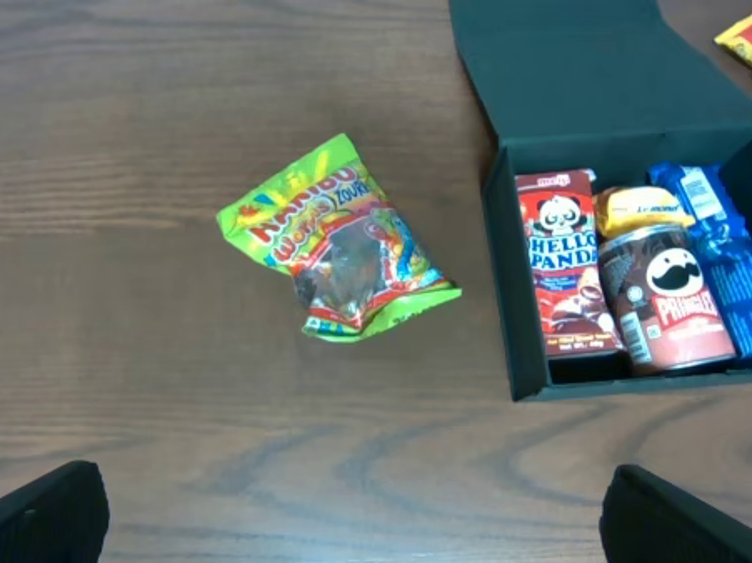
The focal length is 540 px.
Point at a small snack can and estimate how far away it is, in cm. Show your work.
Position in the image: (676, 338)
Edges: (635, 230), (688, 370)
Apparent span = √((688 − 635)² + (370 − 230)²) = 150 px
True span ≈ 10.3 cm
Depth = focal length × true span / apparent span = 540 × 10.3 / 150 = 37.1 cm
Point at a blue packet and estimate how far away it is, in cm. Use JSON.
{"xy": [729, 252], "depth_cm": 39.3}
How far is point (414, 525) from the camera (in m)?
0.400
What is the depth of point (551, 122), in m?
0.407
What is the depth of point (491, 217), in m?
0.453
